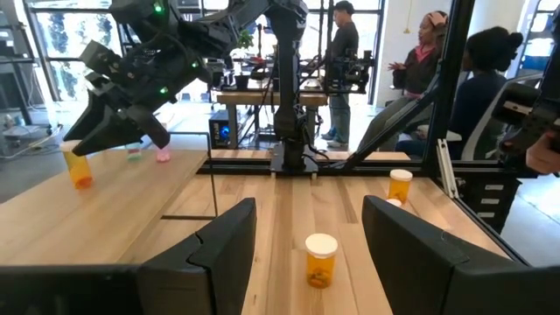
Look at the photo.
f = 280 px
does the gripper need to shift left to line up with the white cap @ (321, 244)
Reply YES or NO. Answer: NO
How far must the end effector move forward until its tips are level with the white cap @ (321, 244), in millimeters? Answer: 240 mm
